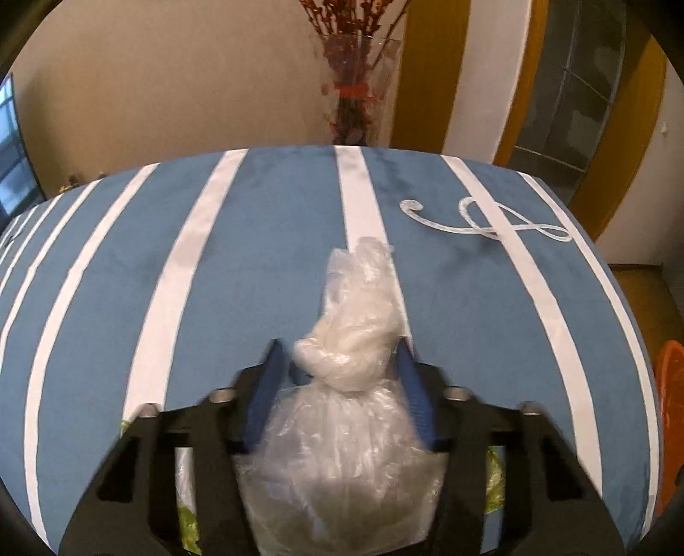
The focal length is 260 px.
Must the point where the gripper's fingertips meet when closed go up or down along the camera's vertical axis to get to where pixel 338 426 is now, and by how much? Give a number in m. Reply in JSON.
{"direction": "down", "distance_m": 0.020}

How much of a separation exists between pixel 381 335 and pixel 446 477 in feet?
0.22

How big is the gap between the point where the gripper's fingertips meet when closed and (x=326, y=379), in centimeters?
3.5

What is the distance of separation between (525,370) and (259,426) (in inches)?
5.66

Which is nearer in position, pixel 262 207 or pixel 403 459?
pixel 403 459

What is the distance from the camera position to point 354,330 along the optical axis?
0.11m

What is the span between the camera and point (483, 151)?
666mm

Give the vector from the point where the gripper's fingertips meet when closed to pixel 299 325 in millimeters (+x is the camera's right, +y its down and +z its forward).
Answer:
(-21, -10, 5)

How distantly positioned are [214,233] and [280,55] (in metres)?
0.57

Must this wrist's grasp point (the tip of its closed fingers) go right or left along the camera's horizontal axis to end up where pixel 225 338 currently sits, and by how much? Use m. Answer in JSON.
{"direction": "left", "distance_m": 0.061}

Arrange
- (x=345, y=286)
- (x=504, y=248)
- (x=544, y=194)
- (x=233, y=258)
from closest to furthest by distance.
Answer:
(x=345, y=286) → (x=233, y=258) → (x=504, y=248) → (x=544, y=194)

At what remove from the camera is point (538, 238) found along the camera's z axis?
20.0 centimetres

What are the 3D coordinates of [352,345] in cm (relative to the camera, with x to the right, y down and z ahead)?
(0.4, 2.7, 10.1)

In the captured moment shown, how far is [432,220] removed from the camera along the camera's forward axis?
7.76 inches

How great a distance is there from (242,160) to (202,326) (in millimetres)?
195

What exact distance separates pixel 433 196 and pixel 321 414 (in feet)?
0.66

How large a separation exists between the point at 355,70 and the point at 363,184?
19.8 centimetres

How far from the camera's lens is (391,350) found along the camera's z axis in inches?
4.30

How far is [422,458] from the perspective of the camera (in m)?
0.08

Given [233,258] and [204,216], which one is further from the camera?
[204,216]

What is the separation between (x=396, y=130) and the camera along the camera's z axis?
2.030 ft

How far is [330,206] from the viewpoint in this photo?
0.20 m

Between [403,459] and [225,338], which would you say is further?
[225,338]

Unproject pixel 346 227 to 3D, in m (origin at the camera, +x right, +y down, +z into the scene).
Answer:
(0.003, -0.036, 0.185)

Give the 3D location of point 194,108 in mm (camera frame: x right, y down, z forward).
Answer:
(-390, -451, 514)

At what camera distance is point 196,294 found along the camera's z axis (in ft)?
0.47

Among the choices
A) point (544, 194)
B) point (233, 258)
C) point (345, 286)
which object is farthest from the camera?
point (544, 194)
